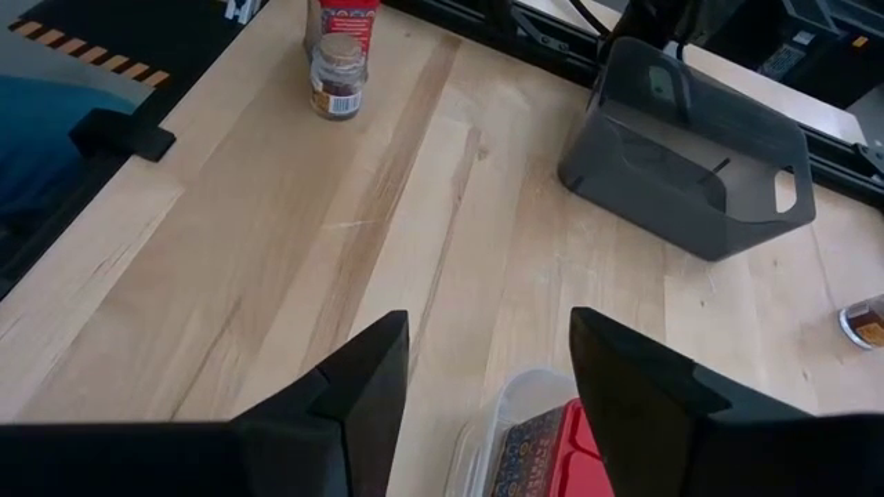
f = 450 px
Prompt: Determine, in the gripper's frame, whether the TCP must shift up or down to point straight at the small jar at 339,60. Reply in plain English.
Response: In the gripper frame, pointing straight at the small jar at 339,60 requires the gripper to move up.

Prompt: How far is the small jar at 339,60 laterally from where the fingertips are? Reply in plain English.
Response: It comes to 87 mm left.

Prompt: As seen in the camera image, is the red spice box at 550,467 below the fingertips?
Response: Yes.

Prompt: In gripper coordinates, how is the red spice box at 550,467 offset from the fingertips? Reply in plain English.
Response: You'd move 40 mm right, 115 mm down and 65 mm forward.

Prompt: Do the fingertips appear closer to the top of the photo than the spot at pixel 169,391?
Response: Yes.

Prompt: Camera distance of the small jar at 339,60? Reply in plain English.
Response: It's roughly 327 mm from the lens.

